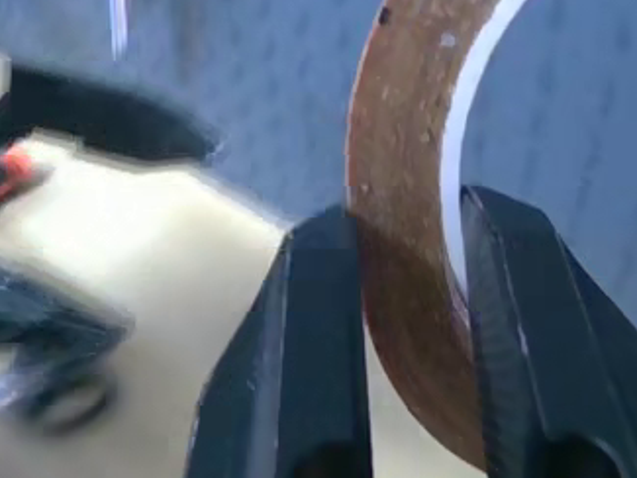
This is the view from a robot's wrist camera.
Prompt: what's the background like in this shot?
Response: there's a blurry pale cream surface on the left and a textured blue-grey one across the top and right.

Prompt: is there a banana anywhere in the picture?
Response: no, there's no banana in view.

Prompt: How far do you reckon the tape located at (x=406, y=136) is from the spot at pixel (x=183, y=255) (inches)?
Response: 14.3 in

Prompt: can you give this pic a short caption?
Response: a dark two-fingered gripper closing around the rim of a brown ring.

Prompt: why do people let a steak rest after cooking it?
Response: resting helps the meat hold on to its juices so less runs out when you slice it.

